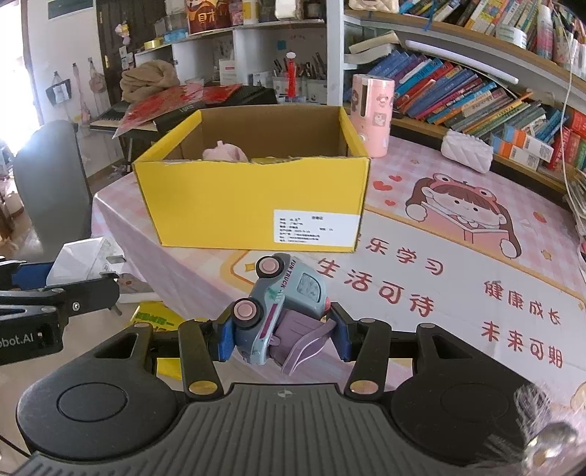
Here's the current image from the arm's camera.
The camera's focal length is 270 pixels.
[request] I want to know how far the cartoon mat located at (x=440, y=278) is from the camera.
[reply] 0.270 metres
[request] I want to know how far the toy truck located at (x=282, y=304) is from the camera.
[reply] 0.117 metres
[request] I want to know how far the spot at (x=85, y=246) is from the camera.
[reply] 0.143 metres
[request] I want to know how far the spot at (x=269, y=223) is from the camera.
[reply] 0.285 metres
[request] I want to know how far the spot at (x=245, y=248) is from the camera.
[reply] 0.311 metres
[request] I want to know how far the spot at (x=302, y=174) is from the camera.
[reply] 0.244 metres
